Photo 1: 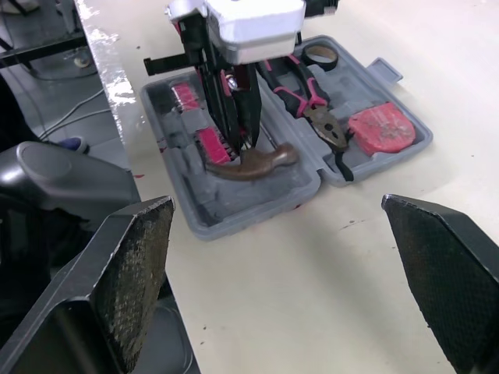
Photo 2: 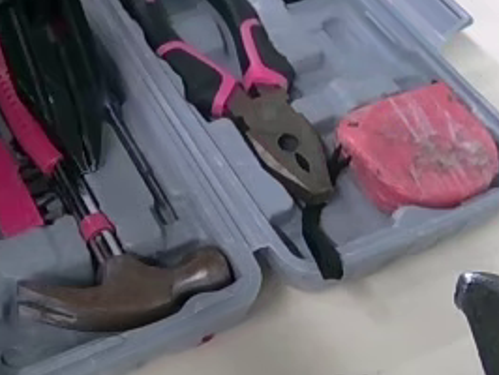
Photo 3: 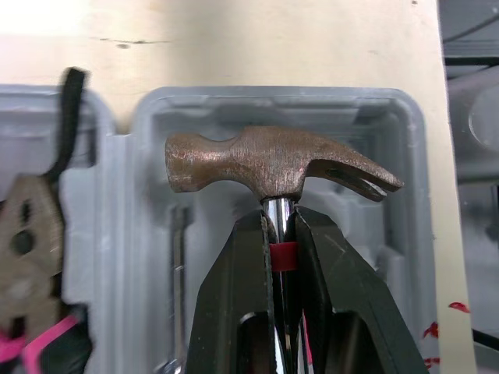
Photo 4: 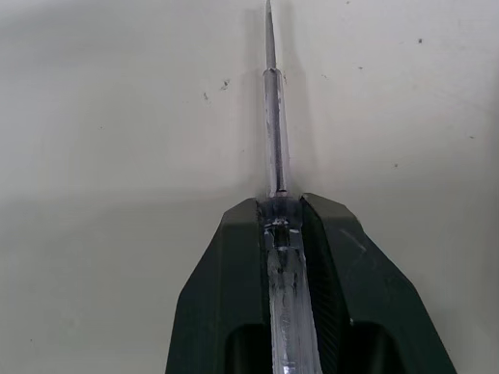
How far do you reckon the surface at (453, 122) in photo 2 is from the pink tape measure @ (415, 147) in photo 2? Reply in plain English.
About 2 centimeters, straight-line.
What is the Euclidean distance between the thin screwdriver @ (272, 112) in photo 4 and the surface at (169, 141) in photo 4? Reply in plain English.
Looks like 3 centimeters.
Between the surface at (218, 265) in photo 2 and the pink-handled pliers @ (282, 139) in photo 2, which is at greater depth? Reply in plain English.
Probably the pink-handled pliers @ (282, 139) in photo 2.
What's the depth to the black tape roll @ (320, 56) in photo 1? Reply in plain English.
It's roughly 36 centimeters from the lens.
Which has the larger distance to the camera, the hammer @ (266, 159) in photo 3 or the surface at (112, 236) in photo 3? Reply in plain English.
I'd go with the surface at (112, 236) in photo 3.
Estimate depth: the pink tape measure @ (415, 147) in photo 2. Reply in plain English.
I'd say 31 centimeters.
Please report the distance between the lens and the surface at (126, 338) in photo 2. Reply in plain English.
It's roughly 24 centimeters from the lens.
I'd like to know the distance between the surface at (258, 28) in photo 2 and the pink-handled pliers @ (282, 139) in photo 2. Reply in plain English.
Estimated: 6 centimeters.
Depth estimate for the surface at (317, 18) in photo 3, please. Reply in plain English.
Roughly 15 centimeters from the viewpoint.
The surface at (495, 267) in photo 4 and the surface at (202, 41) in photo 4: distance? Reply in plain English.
Approximately 10 centimeters.
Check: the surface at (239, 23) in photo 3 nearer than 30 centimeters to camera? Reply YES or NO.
YES
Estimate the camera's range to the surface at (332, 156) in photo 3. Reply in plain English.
About 10 centimeters from the camera.
